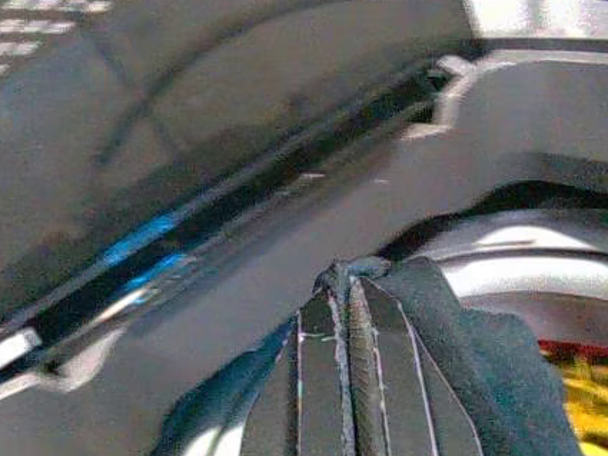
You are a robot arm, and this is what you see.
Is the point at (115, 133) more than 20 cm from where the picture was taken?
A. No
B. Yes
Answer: B.
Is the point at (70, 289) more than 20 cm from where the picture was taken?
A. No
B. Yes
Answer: B.
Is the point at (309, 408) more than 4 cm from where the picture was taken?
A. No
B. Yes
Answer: B.
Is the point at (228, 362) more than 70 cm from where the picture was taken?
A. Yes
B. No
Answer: B.
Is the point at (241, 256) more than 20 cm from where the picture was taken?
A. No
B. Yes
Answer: B.
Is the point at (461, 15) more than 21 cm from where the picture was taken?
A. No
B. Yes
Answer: B.
